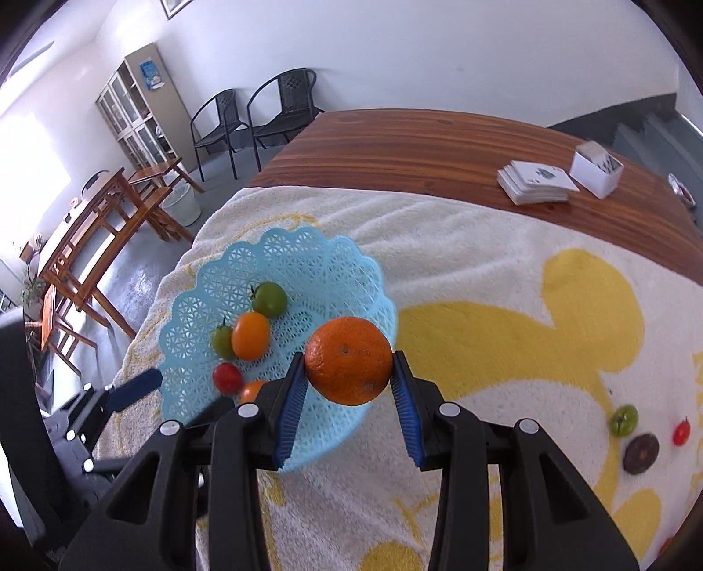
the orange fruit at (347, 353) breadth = 3.5 cm
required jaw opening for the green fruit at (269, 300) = 3.3 cm
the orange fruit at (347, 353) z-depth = 10.0 cm
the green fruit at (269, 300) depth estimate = 23.8 cm
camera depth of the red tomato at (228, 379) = 20.6 cm
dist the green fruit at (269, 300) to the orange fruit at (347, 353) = 15.6 cm
